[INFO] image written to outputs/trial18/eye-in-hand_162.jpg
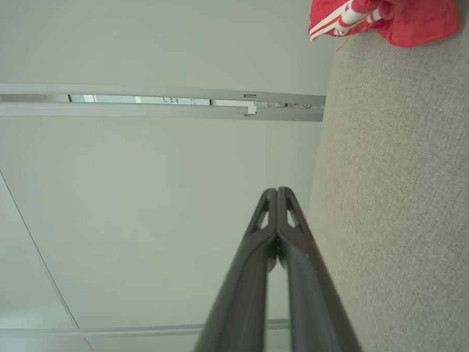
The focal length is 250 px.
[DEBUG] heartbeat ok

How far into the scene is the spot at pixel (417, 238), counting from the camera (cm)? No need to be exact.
17
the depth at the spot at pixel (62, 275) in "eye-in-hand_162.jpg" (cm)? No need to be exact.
105
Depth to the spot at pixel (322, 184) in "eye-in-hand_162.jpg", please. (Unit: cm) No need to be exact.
39
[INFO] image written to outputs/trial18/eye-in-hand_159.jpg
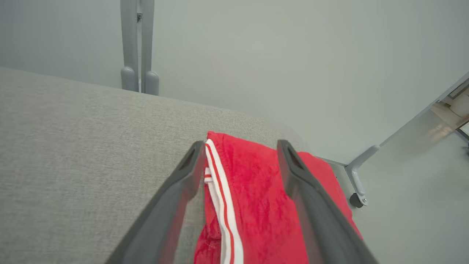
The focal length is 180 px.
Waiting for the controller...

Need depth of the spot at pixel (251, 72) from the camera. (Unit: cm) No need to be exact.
59
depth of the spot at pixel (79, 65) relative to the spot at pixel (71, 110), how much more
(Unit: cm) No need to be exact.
30
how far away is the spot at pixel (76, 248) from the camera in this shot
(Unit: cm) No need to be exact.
14
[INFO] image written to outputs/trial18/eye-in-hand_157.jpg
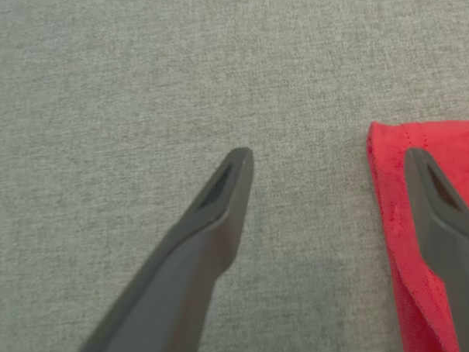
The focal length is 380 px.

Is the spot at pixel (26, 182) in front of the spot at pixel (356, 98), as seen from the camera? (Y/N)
N
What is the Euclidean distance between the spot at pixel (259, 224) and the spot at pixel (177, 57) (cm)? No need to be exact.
8
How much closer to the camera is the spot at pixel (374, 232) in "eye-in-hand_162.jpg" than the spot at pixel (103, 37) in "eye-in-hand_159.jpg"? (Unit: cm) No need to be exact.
26
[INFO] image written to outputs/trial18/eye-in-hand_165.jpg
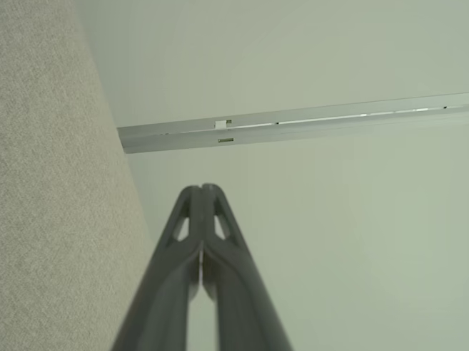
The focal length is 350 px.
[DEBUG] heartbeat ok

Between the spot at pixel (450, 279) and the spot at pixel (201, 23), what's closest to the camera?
spot at pixel (201, 23)
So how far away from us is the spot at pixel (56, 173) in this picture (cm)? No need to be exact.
25
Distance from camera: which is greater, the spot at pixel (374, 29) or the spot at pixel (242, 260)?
spot at pixel (374, 29)
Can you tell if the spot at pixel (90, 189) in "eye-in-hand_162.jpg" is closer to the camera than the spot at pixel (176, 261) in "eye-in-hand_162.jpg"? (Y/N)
Y
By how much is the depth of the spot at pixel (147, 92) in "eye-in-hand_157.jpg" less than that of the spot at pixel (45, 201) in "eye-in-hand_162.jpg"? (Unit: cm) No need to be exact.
72
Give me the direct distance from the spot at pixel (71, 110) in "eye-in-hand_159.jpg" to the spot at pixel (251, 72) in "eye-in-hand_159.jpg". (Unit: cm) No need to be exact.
48
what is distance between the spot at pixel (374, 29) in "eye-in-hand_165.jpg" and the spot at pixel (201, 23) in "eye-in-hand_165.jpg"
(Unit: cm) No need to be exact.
31
